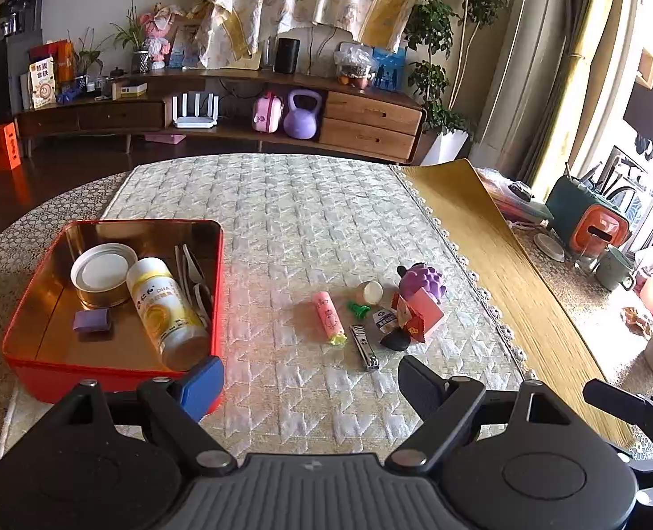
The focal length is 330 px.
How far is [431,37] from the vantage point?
4.524ft

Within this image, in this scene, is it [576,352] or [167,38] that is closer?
[576,352]

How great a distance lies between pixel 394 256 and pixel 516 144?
161.6 cm

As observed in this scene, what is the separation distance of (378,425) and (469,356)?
14.1 centimetres

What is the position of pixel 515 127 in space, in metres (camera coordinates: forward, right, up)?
(1.494, 1.030, 0.757)

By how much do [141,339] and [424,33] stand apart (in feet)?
5.933

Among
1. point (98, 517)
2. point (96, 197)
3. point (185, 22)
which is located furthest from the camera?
point (185, 22)

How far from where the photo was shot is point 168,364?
0.738ft

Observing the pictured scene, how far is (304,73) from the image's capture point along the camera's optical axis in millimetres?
1697

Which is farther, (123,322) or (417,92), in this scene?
(417,92)

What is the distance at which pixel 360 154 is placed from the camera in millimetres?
1703

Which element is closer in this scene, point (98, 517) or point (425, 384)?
point (98, 517)

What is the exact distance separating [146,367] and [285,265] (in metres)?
0.196

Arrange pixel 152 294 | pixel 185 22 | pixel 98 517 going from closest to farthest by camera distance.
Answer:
pixel 98 517 < pixel 152 294 < pixel 185 22

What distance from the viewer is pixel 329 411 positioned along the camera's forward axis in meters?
0.255

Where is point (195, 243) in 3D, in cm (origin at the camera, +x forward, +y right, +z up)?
(33.3, -13.8, 2.4)

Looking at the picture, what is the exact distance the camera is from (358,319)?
34.3 centimetres

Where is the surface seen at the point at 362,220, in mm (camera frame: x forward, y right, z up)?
(499, 54, 67)

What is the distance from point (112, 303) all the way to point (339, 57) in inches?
66.10

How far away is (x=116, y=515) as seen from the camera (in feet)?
0.114

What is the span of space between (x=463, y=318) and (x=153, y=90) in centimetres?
188.5

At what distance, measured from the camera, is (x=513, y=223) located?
0.635 m

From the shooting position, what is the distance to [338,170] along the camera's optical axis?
0.630 m
